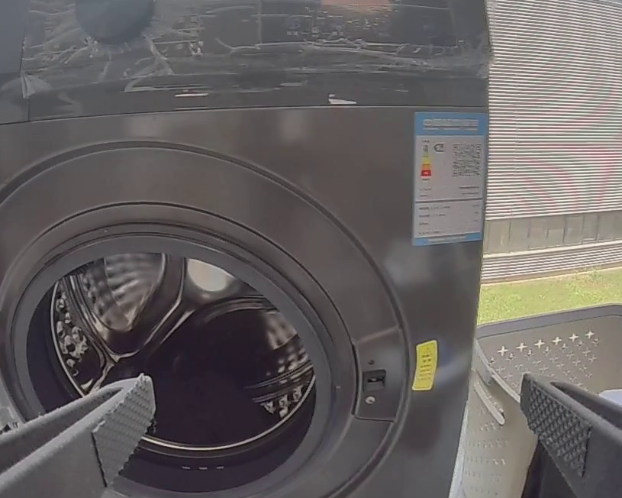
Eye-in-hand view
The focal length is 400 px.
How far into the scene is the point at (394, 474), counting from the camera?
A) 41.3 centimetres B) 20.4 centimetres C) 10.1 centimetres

A

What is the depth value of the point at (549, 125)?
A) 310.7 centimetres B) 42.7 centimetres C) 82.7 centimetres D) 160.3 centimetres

C

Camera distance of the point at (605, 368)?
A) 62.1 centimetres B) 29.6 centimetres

A

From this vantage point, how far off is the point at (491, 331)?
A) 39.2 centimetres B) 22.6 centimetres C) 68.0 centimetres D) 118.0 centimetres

C

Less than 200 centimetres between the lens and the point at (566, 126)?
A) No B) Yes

B

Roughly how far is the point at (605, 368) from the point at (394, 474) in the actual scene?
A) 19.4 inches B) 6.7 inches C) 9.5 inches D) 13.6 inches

A

